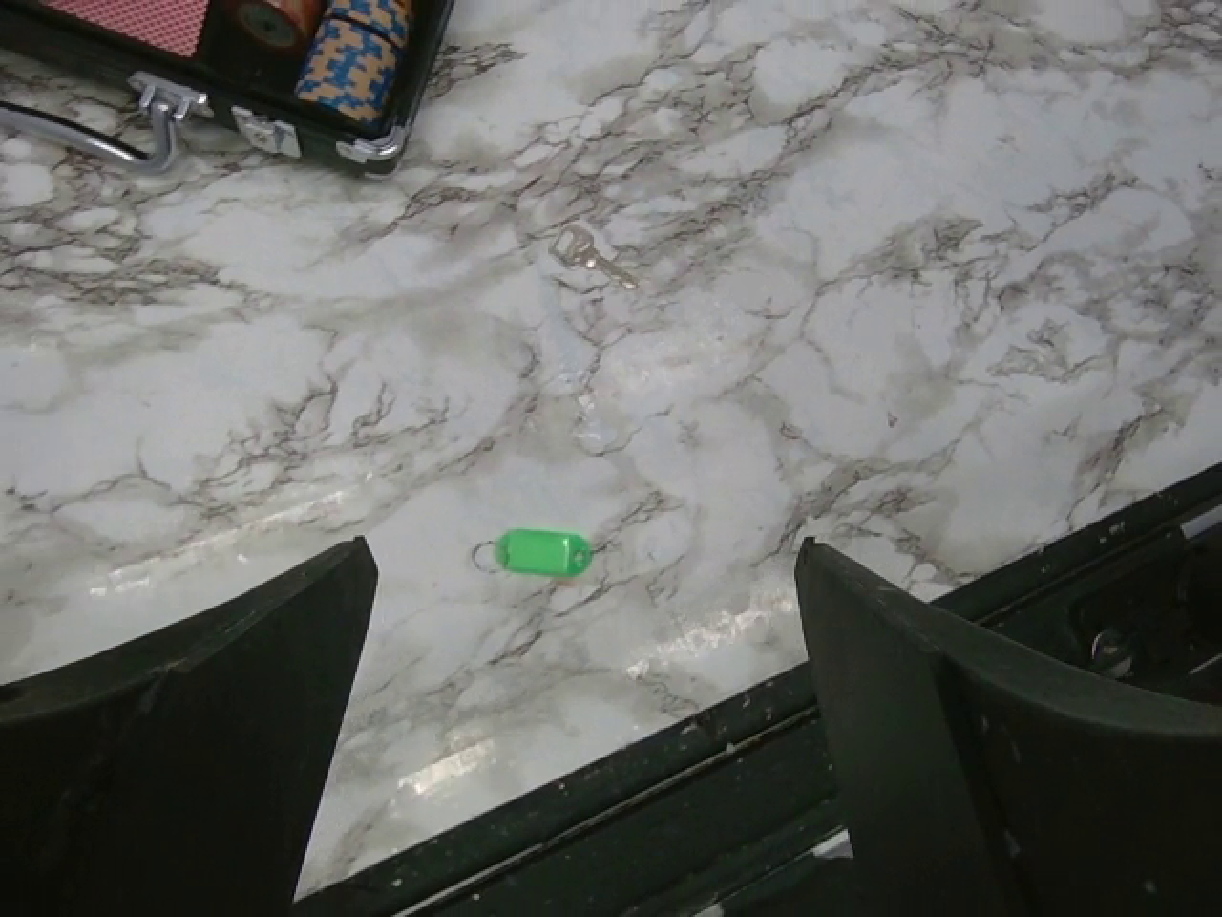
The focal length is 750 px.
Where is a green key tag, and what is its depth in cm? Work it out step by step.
Position in the image: (562, 554)
Edge pixels: (496, 548), (591, 558)
Span in pixels = sqrt((591 - 496)^2 + (558 - 548)^2) = 96 px
Actual span ≈ 5.0 cm
Distance from the camera = focal length * actual span / span in pixels = 750 * 5.0 / 96 = 39.1 cm
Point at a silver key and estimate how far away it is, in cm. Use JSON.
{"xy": [575, 249], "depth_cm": 41.3}
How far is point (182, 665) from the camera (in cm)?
8.6
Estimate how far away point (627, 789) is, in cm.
38.6
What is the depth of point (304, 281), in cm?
37.6
